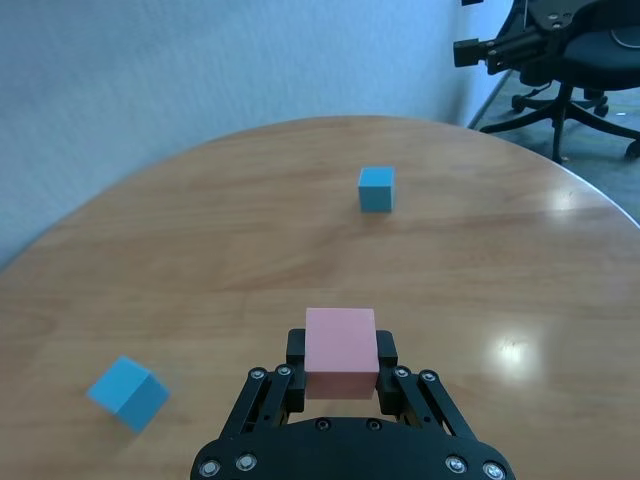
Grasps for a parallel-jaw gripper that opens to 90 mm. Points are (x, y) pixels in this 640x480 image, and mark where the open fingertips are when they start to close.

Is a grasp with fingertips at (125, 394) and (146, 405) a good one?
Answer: No

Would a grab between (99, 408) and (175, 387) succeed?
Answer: Yes

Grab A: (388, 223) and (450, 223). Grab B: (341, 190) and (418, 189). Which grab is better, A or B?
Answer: B

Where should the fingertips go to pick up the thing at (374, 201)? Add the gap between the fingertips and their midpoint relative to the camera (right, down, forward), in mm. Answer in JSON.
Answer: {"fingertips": [[350, 197], [405, 196]], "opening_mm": 52, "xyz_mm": [59, -45, 374]}

